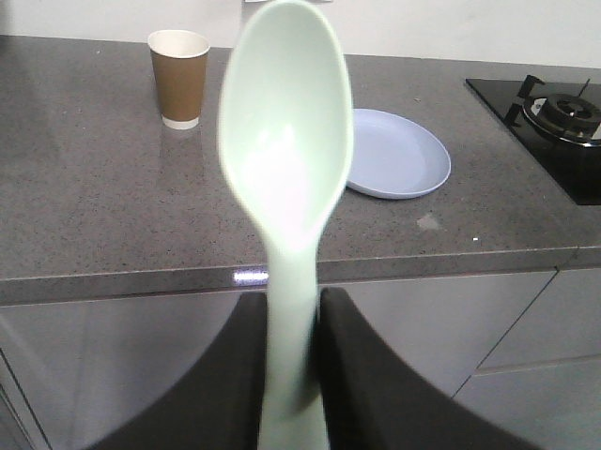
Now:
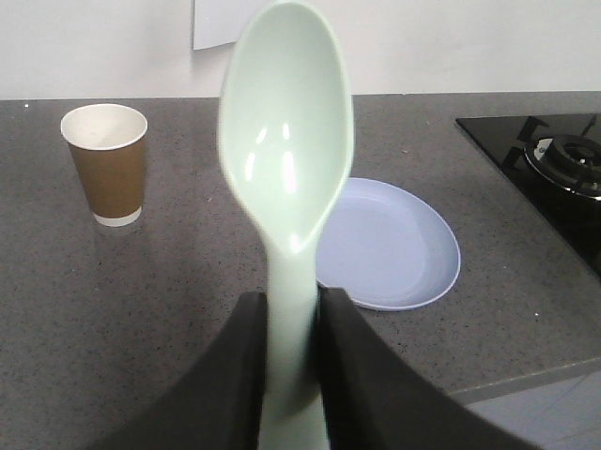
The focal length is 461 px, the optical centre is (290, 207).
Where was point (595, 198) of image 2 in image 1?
[583, 144]
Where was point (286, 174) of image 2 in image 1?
moved
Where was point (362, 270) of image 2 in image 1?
[371, 173]
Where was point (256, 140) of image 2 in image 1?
moved
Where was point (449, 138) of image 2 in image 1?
[457, 93]
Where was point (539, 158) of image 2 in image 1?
[536, 113]
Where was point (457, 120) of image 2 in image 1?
[467, 80]
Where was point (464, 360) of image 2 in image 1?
[445, 236]
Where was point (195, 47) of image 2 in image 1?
[247, 0]
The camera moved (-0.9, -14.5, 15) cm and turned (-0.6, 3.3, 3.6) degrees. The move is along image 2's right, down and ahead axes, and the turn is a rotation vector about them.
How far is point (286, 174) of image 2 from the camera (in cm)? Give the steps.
Match in image 1: it moved, so can't triangulate
Depth by eye ≈ 13.3 cm
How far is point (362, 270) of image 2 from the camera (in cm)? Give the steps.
Match in image 1: (371, 173)
Lens distortion: small
With the camera's turn undone = (371, 173) rotated by (0.6, -3.3, -3.6) degrees = (342, 164)
Shift in y = 164 - 270 = -106 px
Pixels from centre = 164 - 207 = -43 px
Depth = (focal length × move down - pixels from centre × move ahead) / shift = (461 × (-14.5) - (-43) × 15) / (-106) = (-6684.5 - (-645)) / (-106) = -6039.5 / (-106) = 57.0 cm
